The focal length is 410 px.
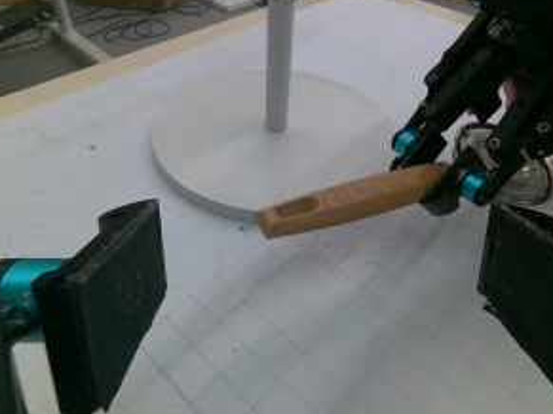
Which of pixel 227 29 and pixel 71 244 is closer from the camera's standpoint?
pixel 71 244

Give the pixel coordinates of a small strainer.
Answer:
(534, 169)

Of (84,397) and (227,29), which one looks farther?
(227,29)

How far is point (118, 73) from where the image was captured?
43.5 cm

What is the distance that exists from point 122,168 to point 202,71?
0.169 metres

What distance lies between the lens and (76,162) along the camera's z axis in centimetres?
32.9

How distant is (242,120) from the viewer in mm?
361

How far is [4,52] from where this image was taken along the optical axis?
1719 millimetres

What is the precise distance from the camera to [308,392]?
21.1cm

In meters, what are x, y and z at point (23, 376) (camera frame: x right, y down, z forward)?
(-0.128, 0.086, 0.210)

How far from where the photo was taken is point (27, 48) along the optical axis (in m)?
1.746

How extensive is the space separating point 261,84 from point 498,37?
23.3 centimetres

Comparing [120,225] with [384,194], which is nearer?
[120,225]

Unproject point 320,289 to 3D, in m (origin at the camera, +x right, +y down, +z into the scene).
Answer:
(0.027, 0.051, 0.255)

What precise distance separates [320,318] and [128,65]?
1.161 ft

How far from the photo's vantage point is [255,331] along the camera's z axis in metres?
0.234

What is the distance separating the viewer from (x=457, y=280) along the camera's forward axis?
0.868 ft

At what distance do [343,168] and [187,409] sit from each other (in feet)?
0.658
